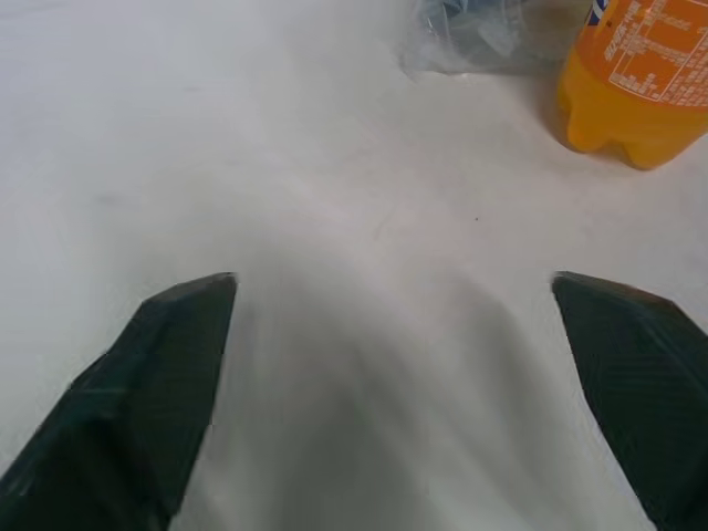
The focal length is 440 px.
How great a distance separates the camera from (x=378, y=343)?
0.123 metres

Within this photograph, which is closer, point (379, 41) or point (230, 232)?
point (230, 232)

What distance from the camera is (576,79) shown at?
151 millimetres

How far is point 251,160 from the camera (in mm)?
159

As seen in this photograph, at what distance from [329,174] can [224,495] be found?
105 millimetres

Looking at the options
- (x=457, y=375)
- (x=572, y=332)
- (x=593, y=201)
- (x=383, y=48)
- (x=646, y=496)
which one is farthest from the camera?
(x=383, y=48)

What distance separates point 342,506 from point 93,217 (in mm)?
117

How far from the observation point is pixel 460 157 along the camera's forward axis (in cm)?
16.3

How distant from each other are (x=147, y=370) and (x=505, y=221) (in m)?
0.121

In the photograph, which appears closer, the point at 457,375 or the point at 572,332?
the point at 572,332

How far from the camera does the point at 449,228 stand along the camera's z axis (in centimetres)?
14.5

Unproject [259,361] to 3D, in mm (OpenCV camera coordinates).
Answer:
(-26, 26, 118)

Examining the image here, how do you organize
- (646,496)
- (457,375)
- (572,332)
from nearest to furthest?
(646,496) < (572,332) < (457,375)

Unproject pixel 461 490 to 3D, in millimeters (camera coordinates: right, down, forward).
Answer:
(26, 54, 103)

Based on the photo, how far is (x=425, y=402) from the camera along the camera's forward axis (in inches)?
4.50

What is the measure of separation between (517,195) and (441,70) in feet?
0.241

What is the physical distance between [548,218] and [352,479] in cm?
10.5

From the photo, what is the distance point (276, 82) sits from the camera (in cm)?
18.3

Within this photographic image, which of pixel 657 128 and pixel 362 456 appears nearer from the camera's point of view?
pixel 362 456

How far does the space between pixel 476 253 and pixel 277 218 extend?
0.216 feet

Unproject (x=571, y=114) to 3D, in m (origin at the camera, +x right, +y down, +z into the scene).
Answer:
(0.081, -0.057, 0.161)

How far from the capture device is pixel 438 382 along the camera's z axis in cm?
11.7

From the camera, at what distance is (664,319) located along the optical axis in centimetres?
6.9
